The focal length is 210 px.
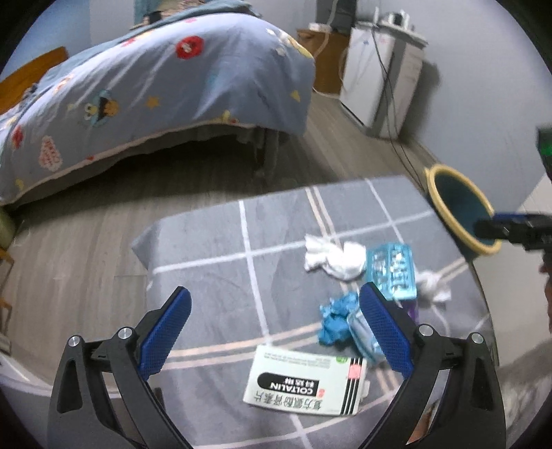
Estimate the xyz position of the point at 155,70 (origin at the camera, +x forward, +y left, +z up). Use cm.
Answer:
(38.5, 33.0, 42.9)

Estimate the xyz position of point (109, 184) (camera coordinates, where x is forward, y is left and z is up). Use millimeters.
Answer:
(682, 710, 184)

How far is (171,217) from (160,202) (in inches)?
15.37

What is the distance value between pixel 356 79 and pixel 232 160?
0.827 meters

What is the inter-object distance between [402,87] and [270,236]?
1019 mm

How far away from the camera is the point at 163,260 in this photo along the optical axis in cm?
27.2

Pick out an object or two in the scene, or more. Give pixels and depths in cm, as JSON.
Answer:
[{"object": "white medicine box", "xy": [305, 382], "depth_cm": 18.0}, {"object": "blue patterned cover", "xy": [145, 86], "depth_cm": 40.8}, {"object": "white appliance", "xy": [383, 76], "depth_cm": 69.0}]

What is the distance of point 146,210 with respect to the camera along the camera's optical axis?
2.012 feet

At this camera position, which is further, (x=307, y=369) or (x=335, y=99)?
(x=335, y=99)

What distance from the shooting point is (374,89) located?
78.4 cm

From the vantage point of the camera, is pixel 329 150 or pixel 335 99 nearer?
pixel 329 150

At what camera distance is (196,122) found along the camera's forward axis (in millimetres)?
515

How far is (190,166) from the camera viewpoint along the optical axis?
744mm

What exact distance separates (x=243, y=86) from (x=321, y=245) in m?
0.437

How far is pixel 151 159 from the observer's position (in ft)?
2.537

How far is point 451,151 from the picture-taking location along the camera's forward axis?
0.685 m

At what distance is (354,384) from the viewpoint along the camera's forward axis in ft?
0.579

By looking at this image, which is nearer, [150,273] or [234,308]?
[234,308]
